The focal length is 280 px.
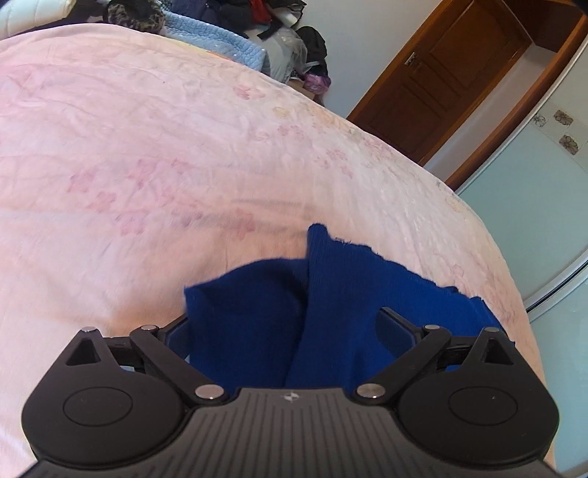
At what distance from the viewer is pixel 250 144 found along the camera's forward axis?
0.934 feet

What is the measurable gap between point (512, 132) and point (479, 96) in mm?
1340

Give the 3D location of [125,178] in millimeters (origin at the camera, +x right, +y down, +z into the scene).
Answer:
(-120, -47, 171)

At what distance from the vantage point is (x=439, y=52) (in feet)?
5.476

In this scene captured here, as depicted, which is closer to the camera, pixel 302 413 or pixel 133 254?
pixel 302 413

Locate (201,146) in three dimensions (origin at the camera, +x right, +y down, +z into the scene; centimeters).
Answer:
(-8.4, -9.1, 23.8)

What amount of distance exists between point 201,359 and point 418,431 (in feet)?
0.353

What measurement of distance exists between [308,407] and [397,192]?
0.439 m

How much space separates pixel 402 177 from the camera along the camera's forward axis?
0.508 m

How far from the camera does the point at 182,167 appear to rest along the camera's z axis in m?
0.208

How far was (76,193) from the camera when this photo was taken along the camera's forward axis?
140 millimetres

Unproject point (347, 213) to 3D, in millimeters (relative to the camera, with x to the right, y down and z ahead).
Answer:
(65, -34, 306)

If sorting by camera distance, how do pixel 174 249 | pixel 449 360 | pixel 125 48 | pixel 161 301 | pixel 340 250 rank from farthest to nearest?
pixel 125 48, pixel 340 250, pixel 174 249, pixel 161 301, pixel 449 360

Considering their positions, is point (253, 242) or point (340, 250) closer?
point (253, 242)

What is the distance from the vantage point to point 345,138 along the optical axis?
0.469m

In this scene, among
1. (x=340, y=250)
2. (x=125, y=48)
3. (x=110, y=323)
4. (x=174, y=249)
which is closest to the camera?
(x=110, y=323)

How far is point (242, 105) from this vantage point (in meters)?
0.336

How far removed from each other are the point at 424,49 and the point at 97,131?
2.506 m

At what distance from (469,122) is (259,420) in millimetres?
2948

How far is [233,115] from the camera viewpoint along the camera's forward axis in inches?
12.04

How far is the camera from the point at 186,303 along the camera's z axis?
0.137 m

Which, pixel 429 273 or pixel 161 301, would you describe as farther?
pixel 429 273

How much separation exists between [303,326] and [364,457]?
130 mm
